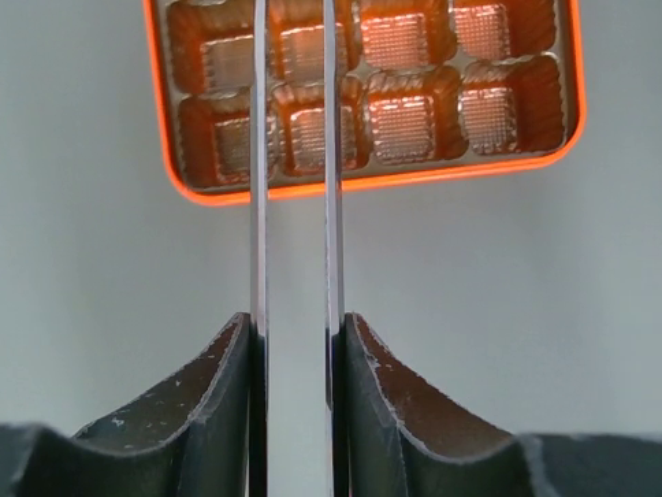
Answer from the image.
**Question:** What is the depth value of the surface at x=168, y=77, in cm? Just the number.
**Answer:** 23.3

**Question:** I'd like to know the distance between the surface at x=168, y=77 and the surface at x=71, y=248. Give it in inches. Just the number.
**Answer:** 4.7

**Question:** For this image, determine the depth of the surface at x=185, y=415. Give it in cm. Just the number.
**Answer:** 7.8

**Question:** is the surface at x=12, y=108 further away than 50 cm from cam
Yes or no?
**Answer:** No.

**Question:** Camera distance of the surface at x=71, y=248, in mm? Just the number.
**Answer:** 292

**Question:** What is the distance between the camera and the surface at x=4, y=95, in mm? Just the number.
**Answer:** 285

